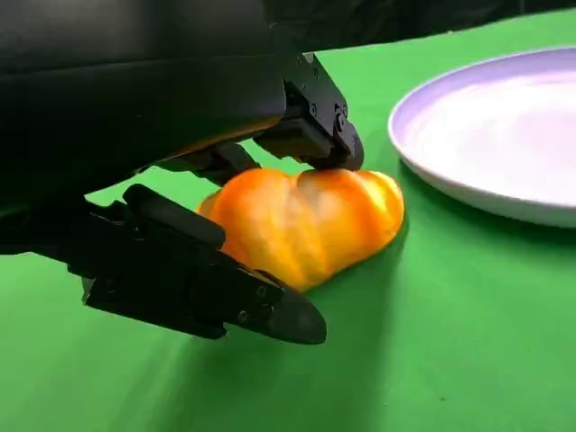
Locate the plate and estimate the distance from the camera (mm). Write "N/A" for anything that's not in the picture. (486, 199), 165 mm
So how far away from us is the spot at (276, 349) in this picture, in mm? roughly 149 mm
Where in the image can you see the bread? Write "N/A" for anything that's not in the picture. (306, 226)
